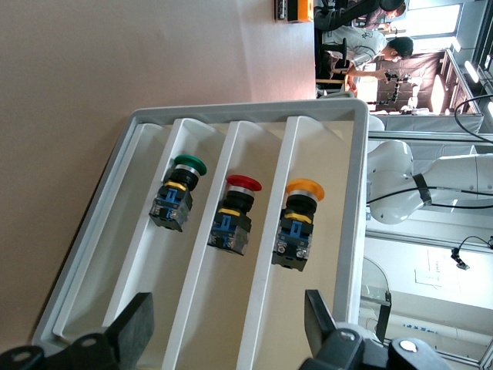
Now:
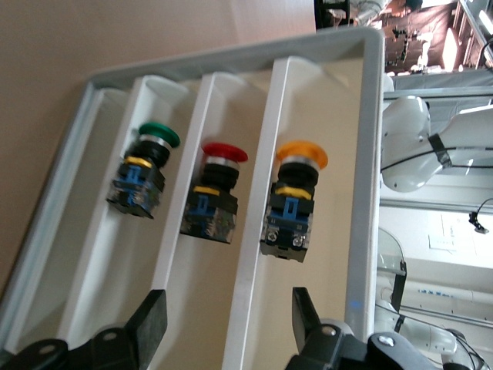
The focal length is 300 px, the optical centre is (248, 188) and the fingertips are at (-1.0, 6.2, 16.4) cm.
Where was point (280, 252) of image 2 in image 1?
[286, 262]
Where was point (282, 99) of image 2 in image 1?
[292, 146]
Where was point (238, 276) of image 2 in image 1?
[254, 278]
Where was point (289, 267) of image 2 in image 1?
[290, 276]
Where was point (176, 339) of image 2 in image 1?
[196, 331]
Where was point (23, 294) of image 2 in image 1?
[70, 288]
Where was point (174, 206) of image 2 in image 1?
[204, 223]
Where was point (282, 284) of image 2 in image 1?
[284, 289]
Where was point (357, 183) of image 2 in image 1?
[345, 213]
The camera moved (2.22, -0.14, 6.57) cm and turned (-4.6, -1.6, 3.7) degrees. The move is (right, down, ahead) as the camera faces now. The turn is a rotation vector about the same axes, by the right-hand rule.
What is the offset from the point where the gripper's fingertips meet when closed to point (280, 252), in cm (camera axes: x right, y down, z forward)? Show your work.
Same point in image 1: (286, 262)
Lens distortion: small
Without the rotation = (286, 262) rotated by (4.6, 1.6, -3.7) degrees = (298, 234)
Parallax in x = 298 - 280 = 18 px
Pixels from centre = 298 - 248 = 50 px
Depth = (focal length · move right - pixels from centre · move ahead) / parallax = (300 · 2.22 - 50 · 6.57) / 18 = (666 - 328.5) / 18 = 337.5 / 18 = 18.8 cm
Right of the camera = (x - centre x) · depth / focal length = (280 - 248) · 18.8 / 300 = 2.0 cm
Down from the camera = (y - centre y) · depth / focal length = (252 - 188) · 18.8 / 300 = 4.0 cm
From the fingertips = (right, down, depth) - fingertips = (2.0, 4.0, 18.8) - (-1.0, 6.2, 16.4) = (3.0, -2.2, 2.4) cm
Between the fingers? no
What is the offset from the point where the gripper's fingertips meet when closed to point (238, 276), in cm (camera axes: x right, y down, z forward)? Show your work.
Same point in image 1: (254, 278)
Lens distortion: small
Without the rotation = (254, 278) rotated by (4.6, 1.6, -3.7) degrees = (267, 252)
Parallax in x = 267 - 238 = 29 px
Pixels from centre = 267 - 248 = 19 px
Depth = (focal length · move right - pixels from centre · move ahead) / parallax = (300 · 2.22 - 19 · 6.57) / 29 = (666 - 124.83) / 29 = 541.17 / 29 = 18.7 cm
Right of the camera = (x - centre x) · depth / focal length = (238 - 248) · 18.7 / 300 = -0.6 cm
Down from the camera = (y - centre y) · depth / focal length = (276 - 188) · 18.7 / 300 = 5.5 cm
From the fingertips = (right, down, depth) - fingertips = (-0.6, 5.5, 18.7) - (-1.0, 6.2, 16.4) = (0.4, -0.7, 2.3) cm
Between the fingers? no
